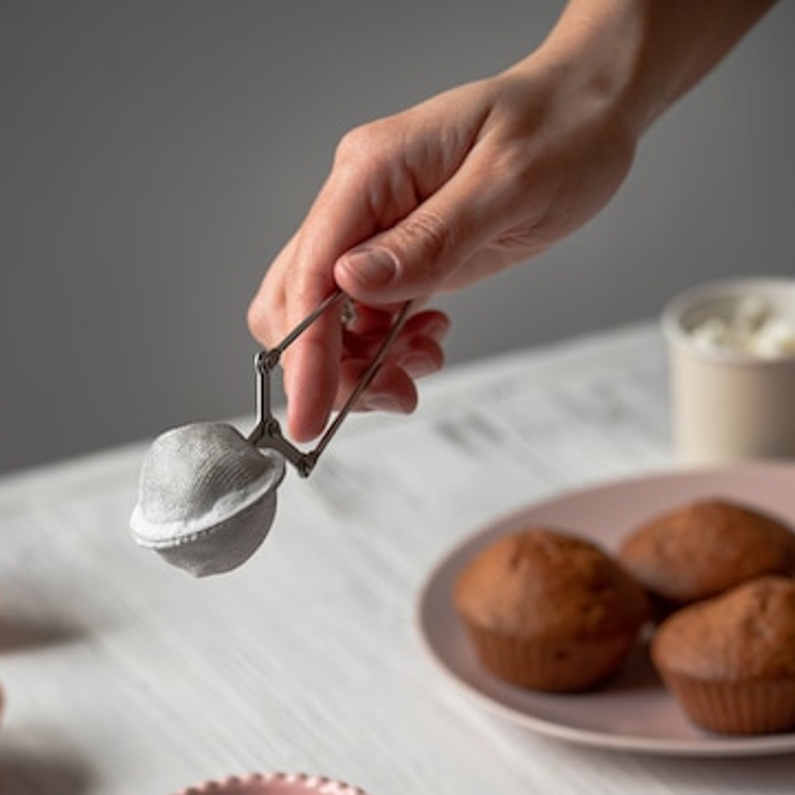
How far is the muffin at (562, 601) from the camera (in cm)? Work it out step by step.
Edge pixels: (454, 606), (648, 606)
Actual span ≈ 7.1 cm
Apparent span = 648 - 454 = 194 px
Focal length ≈ 2870 px
Distance = focal length · actual span / apparent span = 2870 · 7.1 / 194 = 105.0 cm
